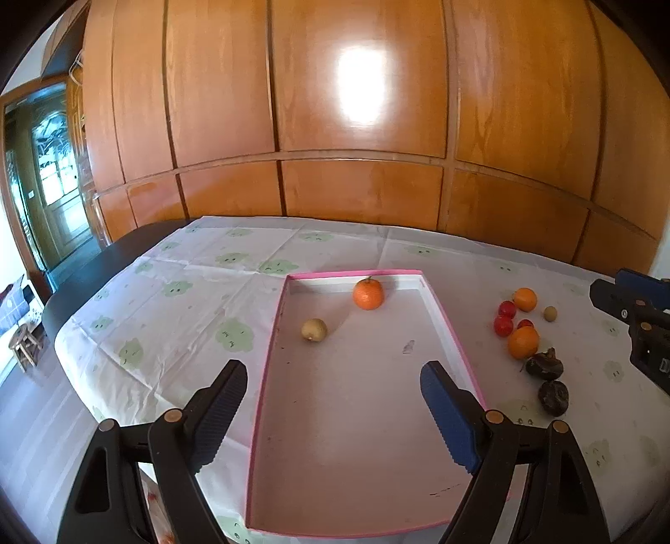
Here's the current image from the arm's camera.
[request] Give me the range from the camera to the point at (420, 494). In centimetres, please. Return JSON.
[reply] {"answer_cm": 14.4}
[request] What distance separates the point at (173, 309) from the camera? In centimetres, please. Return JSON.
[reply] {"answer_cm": 34.2}
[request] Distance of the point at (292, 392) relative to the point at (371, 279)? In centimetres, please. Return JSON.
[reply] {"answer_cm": 16.2}
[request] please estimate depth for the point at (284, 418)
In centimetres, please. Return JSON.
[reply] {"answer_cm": 20.7}
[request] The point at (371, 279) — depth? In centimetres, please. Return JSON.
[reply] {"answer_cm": 31.2}
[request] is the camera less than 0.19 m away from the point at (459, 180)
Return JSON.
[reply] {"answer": false}
